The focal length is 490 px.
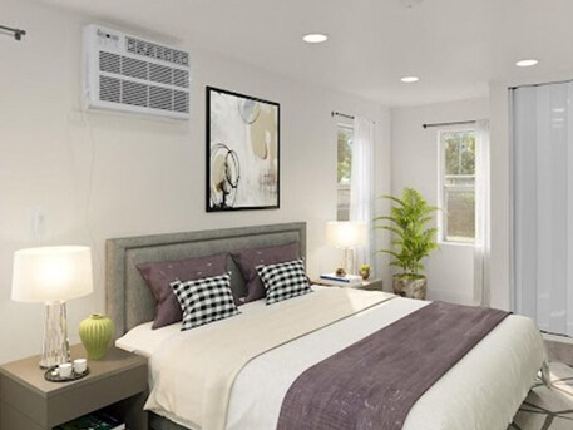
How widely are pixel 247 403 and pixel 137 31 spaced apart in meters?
2.24

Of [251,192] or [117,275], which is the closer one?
[117,275]

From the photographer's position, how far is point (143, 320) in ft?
9.78

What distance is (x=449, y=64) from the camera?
12.7 ft

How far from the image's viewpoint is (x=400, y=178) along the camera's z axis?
19.4 ft

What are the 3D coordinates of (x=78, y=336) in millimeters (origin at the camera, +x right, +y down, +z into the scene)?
(-1186, 690, 2779)

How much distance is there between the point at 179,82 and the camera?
3109 millimetres

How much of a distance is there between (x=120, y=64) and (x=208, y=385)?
1.82 metres

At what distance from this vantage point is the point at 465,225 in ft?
18.4

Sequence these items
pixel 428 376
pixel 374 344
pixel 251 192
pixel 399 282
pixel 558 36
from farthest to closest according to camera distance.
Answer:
pixel 399 282 → pixel 251 192 → pixel 558 36 → pixel 374 344 → pixel 428 376

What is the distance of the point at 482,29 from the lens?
300 centimetres

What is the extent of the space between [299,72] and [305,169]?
91 cm

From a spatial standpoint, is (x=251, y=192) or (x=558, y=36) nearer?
(x=558, y=36)

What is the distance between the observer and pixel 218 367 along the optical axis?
2.27 m

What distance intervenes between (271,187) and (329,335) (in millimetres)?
1661

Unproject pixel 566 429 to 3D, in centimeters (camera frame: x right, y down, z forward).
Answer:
(154, 118, 281)

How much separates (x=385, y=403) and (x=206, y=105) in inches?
92.6

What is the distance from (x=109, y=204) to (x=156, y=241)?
374mm

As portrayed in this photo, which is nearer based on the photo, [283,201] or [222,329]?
[222,329]

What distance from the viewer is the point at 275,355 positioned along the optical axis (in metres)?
2.37

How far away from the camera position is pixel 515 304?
457cm

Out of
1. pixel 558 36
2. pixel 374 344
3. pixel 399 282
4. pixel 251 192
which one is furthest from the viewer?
pixel 399 282

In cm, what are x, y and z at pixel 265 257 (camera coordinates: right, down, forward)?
(-16, 31, 365)
